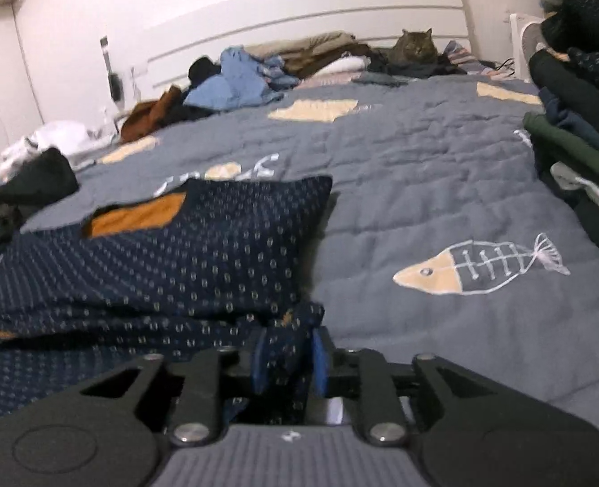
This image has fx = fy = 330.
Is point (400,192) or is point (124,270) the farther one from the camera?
point (400,192)
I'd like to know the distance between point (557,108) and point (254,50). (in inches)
52.1
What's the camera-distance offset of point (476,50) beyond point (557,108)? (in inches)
45.3
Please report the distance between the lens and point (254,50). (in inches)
49.9
